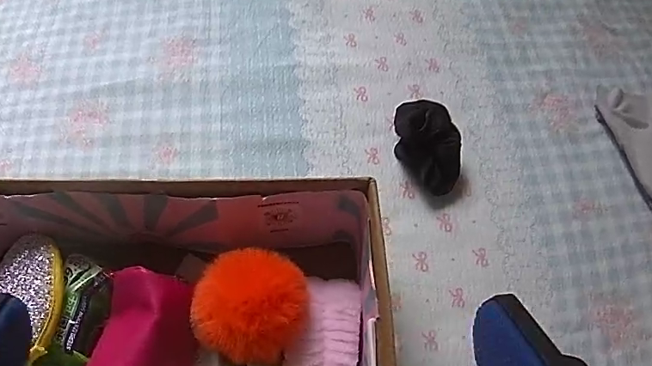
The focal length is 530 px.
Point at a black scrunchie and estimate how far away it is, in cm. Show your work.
Pixel: (430, 148)
Edges: (427, 100), (427, 195)
Size in the image = 195 - 100 = 95 px
True size ≈ 7.6 cm
Depth = focal length * true size / size in the image = 530 * 7.6 / 95 = 42.4 cm
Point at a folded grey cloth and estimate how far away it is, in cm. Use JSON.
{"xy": [645, 131], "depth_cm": 39.6}
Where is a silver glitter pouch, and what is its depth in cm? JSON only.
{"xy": [28, 272], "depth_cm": 35.4}
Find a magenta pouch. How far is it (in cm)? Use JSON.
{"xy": [140, 358], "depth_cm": 31.3}
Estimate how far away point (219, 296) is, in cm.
31.2
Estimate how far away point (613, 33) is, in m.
0.459
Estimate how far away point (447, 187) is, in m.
0.399
